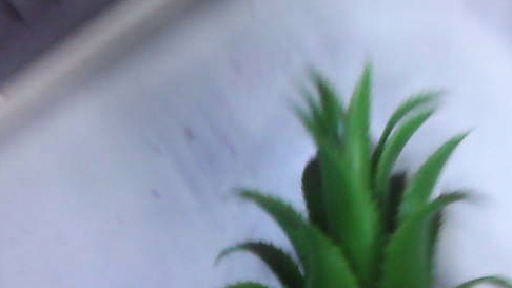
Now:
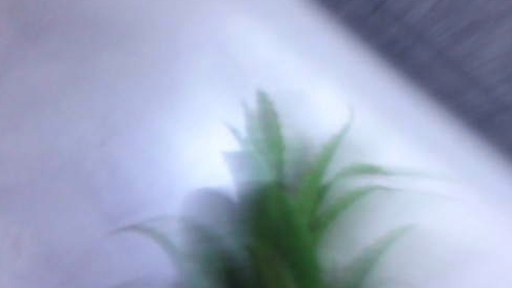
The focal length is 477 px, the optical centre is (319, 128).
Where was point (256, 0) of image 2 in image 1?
out of view
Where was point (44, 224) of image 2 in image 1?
hidden
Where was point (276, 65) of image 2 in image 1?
out of view
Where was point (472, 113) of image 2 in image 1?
out of view
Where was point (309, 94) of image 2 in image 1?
out of view
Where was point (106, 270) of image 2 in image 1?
hidden
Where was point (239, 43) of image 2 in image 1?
[495, 73]
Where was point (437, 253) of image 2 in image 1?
out of view
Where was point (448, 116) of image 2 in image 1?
out of view
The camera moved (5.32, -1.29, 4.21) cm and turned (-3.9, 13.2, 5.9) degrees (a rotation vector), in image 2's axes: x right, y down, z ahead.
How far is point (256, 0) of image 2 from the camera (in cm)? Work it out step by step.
Match in image 1: out of view, so can't triangulate
Depth ≈ 17.8 cm
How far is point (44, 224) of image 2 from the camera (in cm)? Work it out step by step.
Match in image 1: hidden, so can't triangulate
Depth ≈ 16.8 cm
